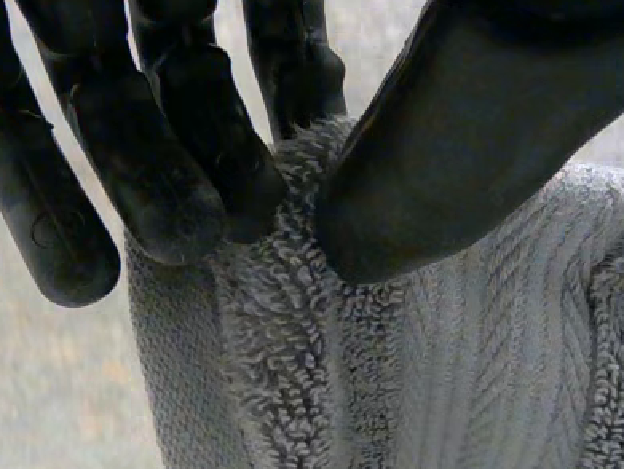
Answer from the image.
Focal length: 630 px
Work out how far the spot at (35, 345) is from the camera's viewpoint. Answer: about 585 mm
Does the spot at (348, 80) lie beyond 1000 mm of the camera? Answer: no
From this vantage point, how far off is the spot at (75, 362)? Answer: about 593 mm
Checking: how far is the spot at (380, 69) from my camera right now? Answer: about 739 mm
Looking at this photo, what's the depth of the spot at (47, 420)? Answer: about 576 mm
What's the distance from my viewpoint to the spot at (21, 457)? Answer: about 564 mm
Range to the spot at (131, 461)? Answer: about 592 mm
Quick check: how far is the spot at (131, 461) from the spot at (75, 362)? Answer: about 113 mm
